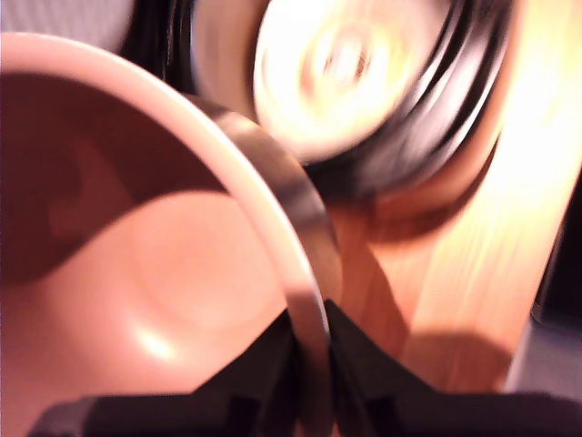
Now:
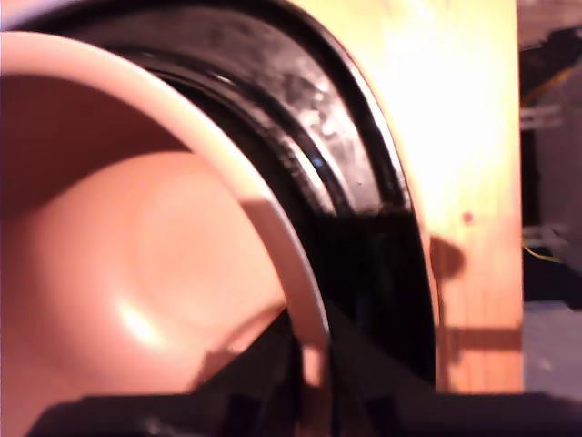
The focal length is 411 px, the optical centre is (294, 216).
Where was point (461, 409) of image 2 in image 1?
on the gripper
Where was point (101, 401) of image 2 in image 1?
on the gripper
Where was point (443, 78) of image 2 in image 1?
out of view
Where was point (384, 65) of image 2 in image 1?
out of view
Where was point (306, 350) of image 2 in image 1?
moved
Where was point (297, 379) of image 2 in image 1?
on the gripper
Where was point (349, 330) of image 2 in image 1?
on the gripper
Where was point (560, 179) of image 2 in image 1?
out of view
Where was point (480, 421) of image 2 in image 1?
on the gripper
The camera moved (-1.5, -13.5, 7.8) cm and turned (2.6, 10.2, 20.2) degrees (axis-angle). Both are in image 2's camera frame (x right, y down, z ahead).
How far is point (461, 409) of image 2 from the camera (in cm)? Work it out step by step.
Same point in image 1: it moves with the camera, so can't triangulate
Depth by eye ≈ 5.4 cm
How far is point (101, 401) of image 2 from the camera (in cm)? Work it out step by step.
Same point in image 1: it moves with the camera, so can't triangulate
Depth by eye ≈ 5.9 cm
